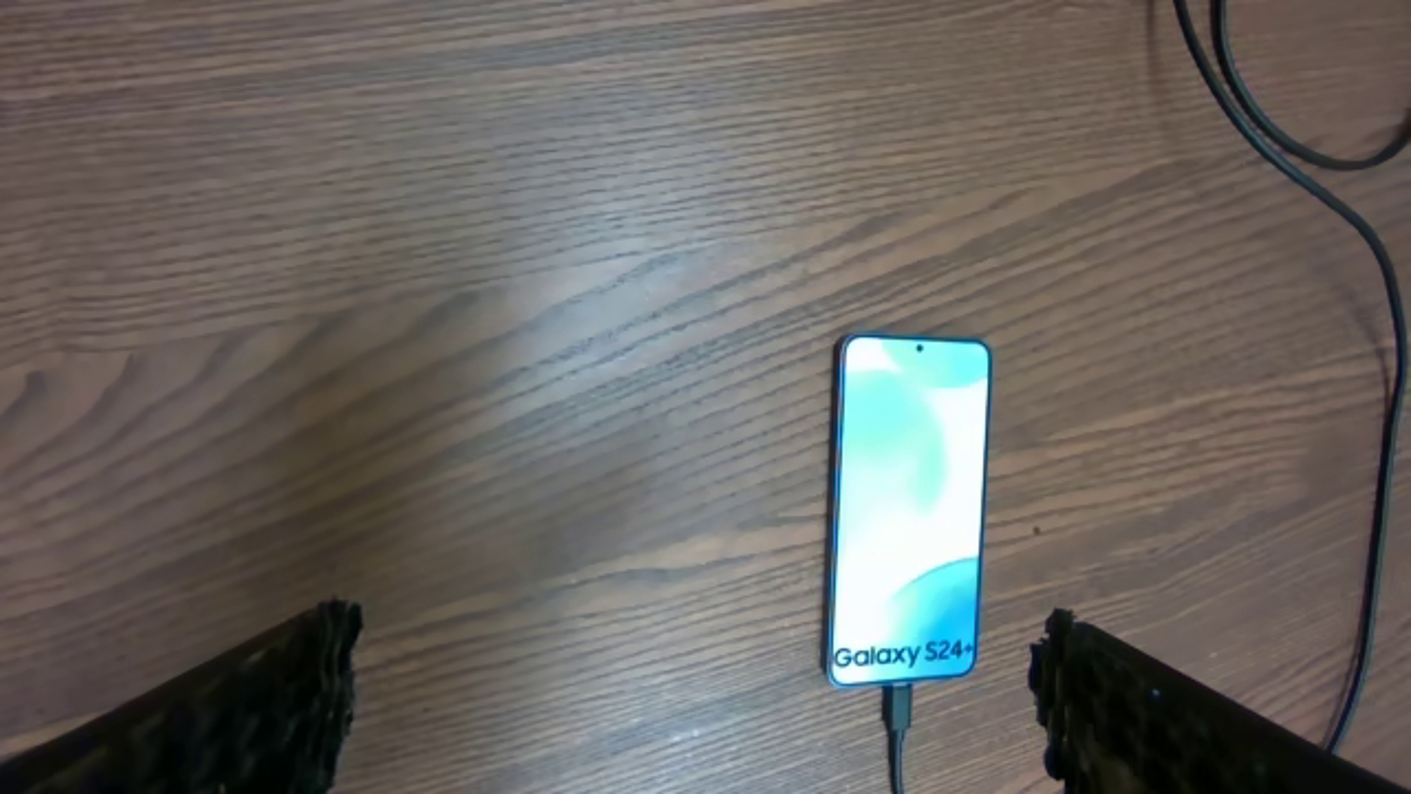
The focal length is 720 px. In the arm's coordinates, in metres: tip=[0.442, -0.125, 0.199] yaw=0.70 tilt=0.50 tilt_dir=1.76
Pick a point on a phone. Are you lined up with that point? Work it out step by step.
Phone: pixel (913, 382)
Where the gripper would land: (575, 469)
Error right in the image ≈ 0.148 m
Error up in the image ≈ 0.036 m
Image right, in the arm's axes = (cos(yaw), sin(yaw)) = (cos(0.70), sin(0.70)) = (0.765, 0.644)
Image up, in the arm's axes = (-sin(yaw), cos(yaw)) = (-0.644, 0.765)
Move = error right × image right + error up × image up = 0.148 × (0.765, 0.644) + 0.036 × (-0.644, 0.765) = (0.090, 0.123) m
New position = tip + move = (0.442, -0.125) + (0.090, 0.123) = (0.532, -0.002) m
Distance to move = √(0.090² + 0.123²) = 0.152 m
Lined up (within 0.02 m)? 0.152 ≥ 0.02, so no
